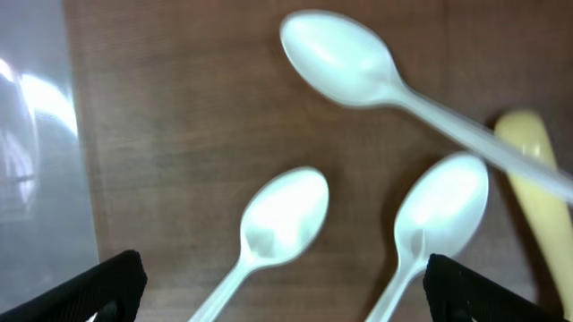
- Along the gripper's forward direction, how far do the fingertips have left to the white plastic utensil seen at (440, 214) (cm)?
- 5.0 centimeters.
- Is the white plastic utensil seen at (440, 214) positioned to the left or right of the gripper in this frame?
- Right.
- How far does the arm still need to advance before the fingertips are even with the white spoon handle seen at (213, 299) (cm)?
- 5.1 centimeters.
- In the wrist view, how should the gripper be shifted to sit in line with the white spoon handle seen at (213, 299) (cm)?
- Left 4.3 centimeters, down 7.7 centimeters.
